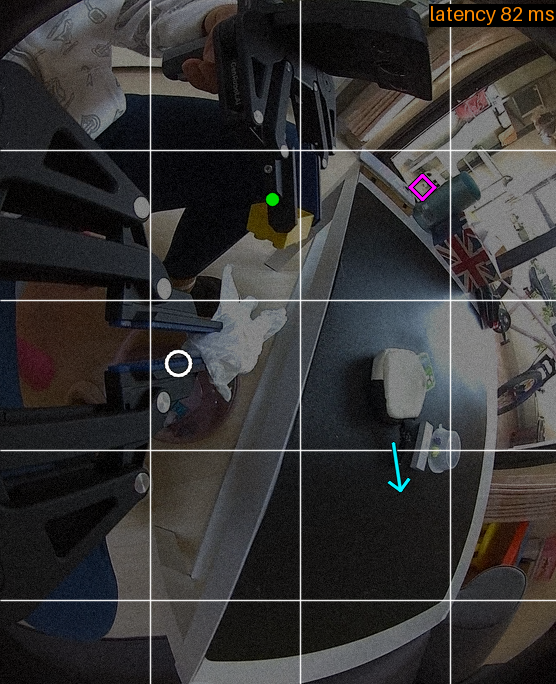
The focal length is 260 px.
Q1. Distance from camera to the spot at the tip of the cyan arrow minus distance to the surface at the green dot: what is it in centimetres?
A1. About 9.5 cm.

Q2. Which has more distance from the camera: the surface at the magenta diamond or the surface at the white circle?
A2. The surface at the magenta diamond.

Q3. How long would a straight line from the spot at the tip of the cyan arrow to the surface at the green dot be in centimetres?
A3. About 29.2 cm.

